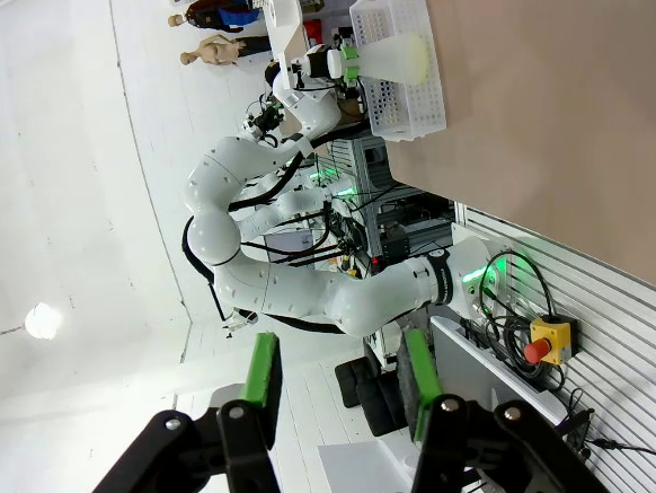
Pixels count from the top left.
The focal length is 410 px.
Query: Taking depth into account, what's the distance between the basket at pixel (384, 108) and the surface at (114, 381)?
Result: 4.11 meters
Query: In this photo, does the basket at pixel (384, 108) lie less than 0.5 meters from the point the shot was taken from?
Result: no
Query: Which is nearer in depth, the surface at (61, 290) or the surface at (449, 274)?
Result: the surface at (449, 274)
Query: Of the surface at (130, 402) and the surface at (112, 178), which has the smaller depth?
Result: the surface at (130, 402)
